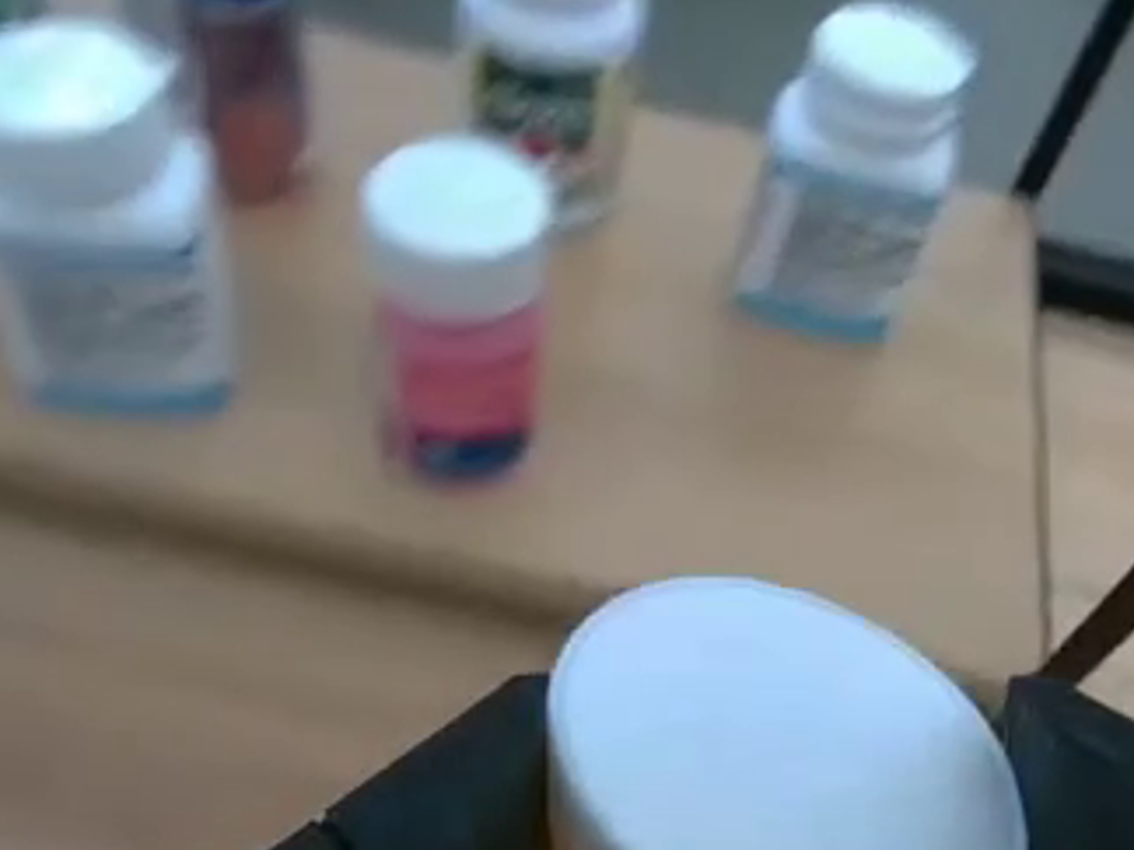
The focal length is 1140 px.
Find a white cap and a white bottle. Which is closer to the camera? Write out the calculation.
White cap: at (785, 813), depth ≈ 9.2 cm
White bottle: at (85, 222), depth ≈ 23.2 cm
Depths: 9.2 < 23.2
Answer: white cap
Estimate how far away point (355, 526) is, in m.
0.278
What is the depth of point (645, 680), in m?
0.100
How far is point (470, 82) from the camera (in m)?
0.314
